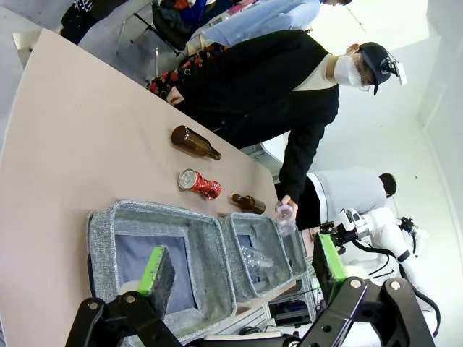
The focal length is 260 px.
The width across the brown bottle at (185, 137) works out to 50 mm.
